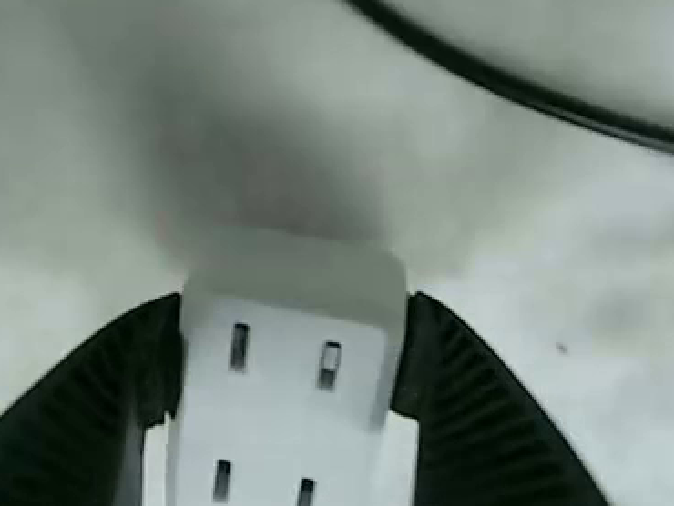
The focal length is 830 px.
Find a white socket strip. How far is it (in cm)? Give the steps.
Location: (281, 439)
Edge pixels: (172, 426), (378, 457)
Apparent size = √((378 − 172)² + (457 − 426)²) = 208 px
True size ≈ 3.2 cm
Depth = focal length × true size / apparent size = 830 × 3.2 / 208 = 12.8 cm
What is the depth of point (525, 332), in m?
0.151
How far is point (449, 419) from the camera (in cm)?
10.2
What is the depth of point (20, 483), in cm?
8.9
